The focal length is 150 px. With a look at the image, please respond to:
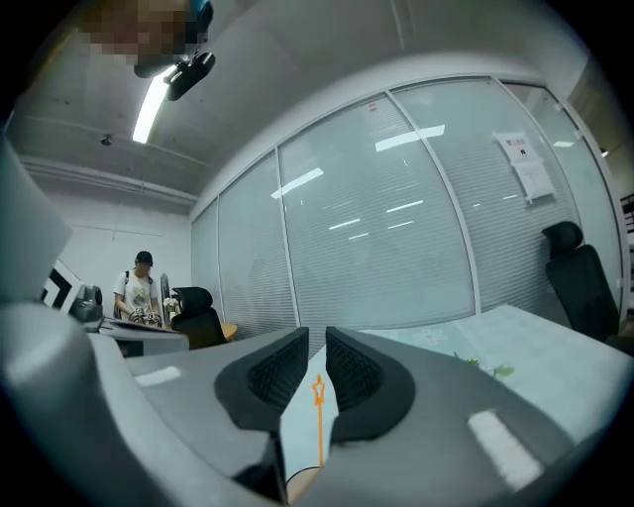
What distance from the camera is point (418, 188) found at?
0.716 metres

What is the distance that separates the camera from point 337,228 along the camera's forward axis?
943mm

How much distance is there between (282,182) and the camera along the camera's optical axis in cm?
121.2

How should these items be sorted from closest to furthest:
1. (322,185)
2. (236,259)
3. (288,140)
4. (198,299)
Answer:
(198,299)
(322,185)
(288,140)
(236,259)

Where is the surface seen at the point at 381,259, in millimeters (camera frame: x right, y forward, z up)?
(366, 801, -34)

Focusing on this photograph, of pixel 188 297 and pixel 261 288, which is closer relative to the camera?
pixel 188 297

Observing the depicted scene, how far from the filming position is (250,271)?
52.95 inches

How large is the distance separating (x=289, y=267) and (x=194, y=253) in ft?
7.019

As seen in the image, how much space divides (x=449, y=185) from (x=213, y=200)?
8.519 feet

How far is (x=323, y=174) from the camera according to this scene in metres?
1.021

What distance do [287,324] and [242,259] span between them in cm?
78.3

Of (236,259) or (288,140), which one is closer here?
(288,140)

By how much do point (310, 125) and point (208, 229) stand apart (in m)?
1.889

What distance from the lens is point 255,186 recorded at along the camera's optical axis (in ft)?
4.612

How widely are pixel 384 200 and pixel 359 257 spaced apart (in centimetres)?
37.3

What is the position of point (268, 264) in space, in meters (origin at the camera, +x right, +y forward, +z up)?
(-0.399, 1.226, -0.093)

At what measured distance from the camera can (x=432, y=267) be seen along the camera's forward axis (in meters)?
0.667

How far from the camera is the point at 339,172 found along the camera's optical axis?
0.961 m

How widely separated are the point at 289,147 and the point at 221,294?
178.1 cm

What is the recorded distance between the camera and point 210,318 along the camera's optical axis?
2.844 feet

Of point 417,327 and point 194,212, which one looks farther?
point 194,212

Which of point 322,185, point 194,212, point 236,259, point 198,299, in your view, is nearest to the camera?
point 198,299

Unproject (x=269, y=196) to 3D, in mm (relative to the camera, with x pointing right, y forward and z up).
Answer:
(-421, 1280, 521)
